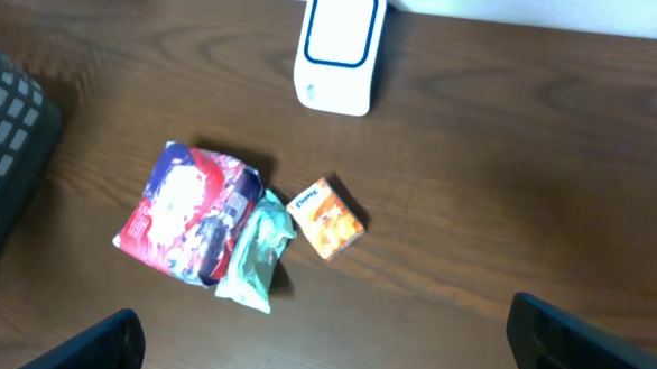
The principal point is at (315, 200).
Prompt: With x right, y down, z forward as the camera axes, give the position of the mint-green packet relative to the gripper's fingertips in inches.
Response: (-1.9, 0.0, 11.0)

Prompt: Describe the orange foil-wrapped snack bar's position with the gripper's fingertips as the reference point: three values x, y, z in inches, camera axes x right, y down, z forward.
Response: (0.7, -0.2, 11.0)

